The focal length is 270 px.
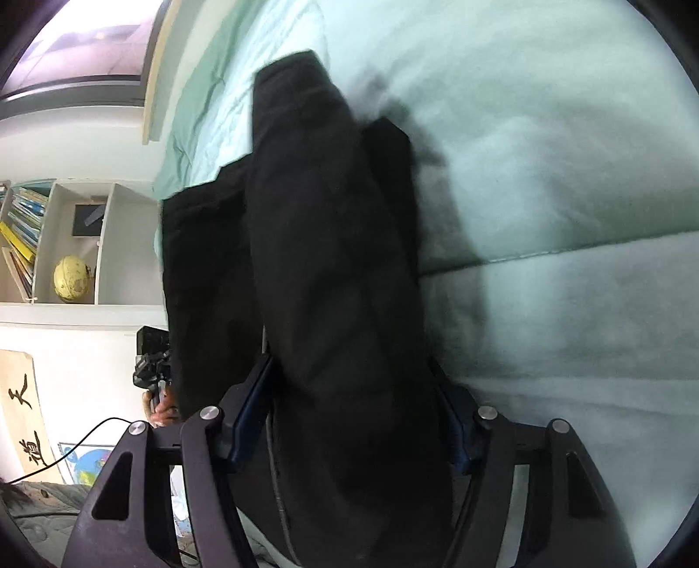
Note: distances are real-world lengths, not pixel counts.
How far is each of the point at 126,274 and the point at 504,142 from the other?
144.6cm

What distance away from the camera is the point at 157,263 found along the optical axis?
3.664 feet

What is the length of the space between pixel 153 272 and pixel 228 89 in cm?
102.2

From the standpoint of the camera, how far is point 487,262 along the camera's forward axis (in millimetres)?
108

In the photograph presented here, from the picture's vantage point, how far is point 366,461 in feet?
0.247

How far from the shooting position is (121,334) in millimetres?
836

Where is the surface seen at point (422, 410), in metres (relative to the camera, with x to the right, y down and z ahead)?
(0.024, 0.037, 0.078)

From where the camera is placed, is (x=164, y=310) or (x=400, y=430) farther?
(x=164, y=310)

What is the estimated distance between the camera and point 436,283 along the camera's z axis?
12.5cm

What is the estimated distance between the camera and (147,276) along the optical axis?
3.492 feet

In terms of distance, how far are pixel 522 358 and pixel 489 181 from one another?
0.262 ft

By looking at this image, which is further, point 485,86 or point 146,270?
point 146,270

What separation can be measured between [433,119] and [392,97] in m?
0.046

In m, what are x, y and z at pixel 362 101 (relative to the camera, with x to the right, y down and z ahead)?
(0.012, -0.149, 0.171)

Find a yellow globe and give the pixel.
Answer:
[72,279]

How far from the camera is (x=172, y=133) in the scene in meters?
0.698

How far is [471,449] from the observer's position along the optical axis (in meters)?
0.060

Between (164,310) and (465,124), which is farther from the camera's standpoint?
(164,310)
